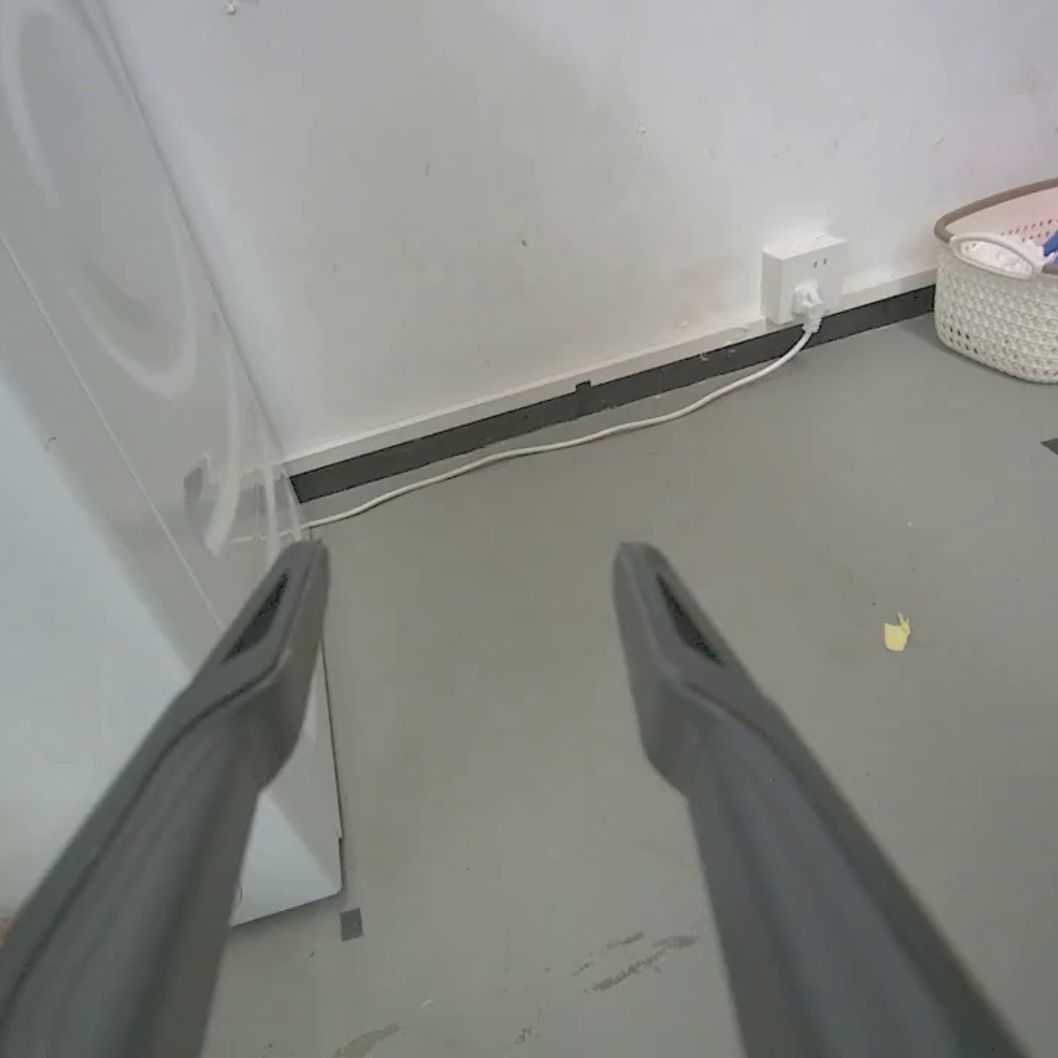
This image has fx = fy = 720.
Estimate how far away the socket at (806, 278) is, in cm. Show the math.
True span ≈ 10.4 cm
Endpoints: (761, 278), (842, 278)
Span in the image = 842 - 761 = 81 px
Depth = focal length × true span / span in the image = 720 × 10.4 / 81 = 92.4 cm
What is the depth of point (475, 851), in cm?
54.5
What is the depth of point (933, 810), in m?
0.495
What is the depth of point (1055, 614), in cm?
58.9
